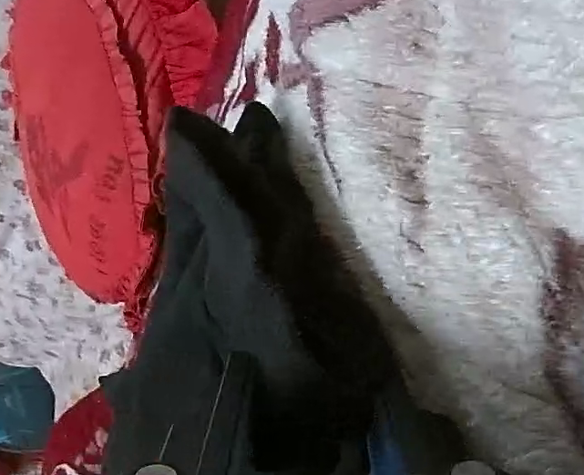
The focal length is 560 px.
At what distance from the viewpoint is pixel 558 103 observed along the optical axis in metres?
0.079

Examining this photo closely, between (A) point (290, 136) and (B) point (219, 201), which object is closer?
(B) point (219, 201)

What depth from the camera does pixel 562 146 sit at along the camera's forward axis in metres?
0.079

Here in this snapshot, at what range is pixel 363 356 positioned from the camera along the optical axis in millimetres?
111

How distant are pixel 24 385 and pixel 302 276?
54.09 inches

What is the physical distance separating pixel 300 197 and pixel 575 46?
9.1cm

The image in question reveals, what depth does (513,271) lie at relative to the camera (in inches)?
3.47

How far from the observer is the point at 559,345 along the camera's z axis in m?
0.081

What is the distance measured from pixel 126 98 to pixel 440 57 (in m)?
0.365

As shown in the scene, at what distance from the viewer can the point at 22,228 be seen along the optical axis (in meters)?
0.867

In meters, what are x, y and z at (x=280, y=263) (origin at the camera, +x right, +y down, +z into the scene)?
(-0.003, 0.006, 0.130)

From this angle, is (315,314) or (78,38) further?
(78,38)

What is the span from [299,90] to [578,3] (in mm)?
106

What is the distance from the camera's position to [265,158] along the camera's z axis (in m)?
0.169

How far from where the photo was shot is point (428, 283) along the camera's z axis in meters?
0.104

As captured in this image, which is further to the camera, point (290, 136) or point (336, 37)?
point (290, 136)

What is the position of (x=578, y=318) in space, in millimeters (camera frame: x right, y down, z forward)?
(44, 13, 78)

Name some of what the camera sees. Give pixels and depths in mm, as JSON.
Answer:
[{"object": "round red ruffled cushion", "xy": [89, 111], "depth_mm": 448}, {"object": "pants", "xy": [244, 239], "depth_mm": 135}]
